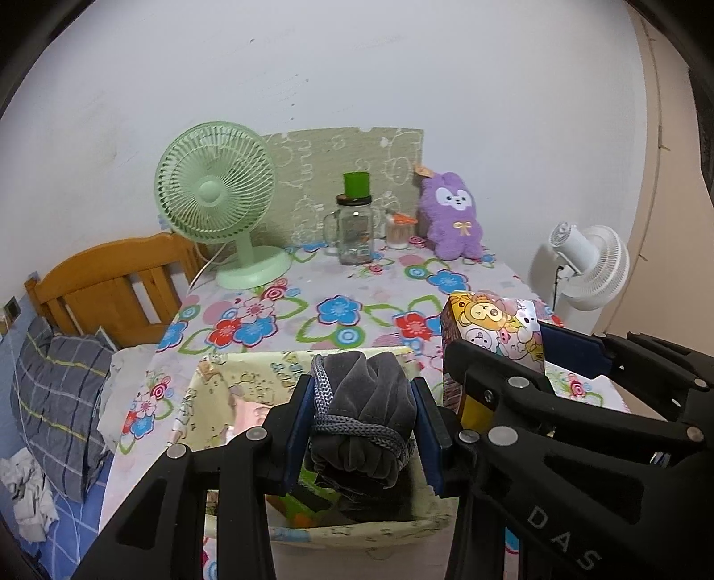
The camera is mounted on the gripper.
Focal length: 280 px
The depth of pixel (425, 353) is 35.9 centimeters.
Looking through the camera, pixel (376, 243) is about 65.2 centimeters away.
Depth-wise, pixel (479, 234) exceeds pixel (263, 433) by 49.6 centimeters.
